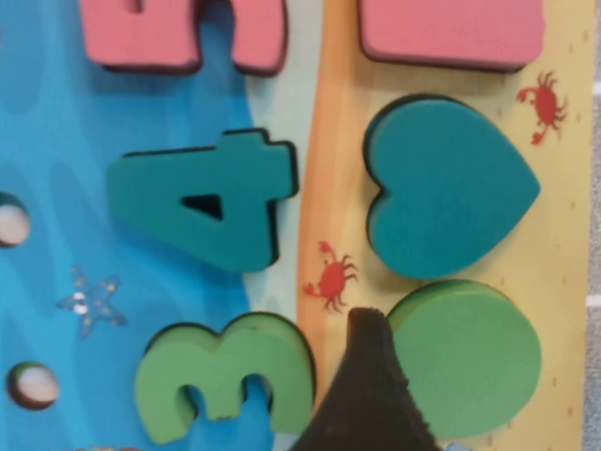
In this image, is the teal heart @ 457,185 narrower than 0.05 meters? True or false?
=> true
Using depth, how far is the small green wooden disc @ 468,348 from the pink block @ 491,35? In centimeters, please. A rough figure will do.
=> Close to 6 centimeters.
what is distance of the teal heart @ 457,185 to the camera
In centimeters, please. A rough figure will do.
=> Around 11 centimeters.
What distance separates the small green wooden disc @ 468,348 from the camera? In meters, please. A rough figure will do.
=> It's about 0.12 meters away.
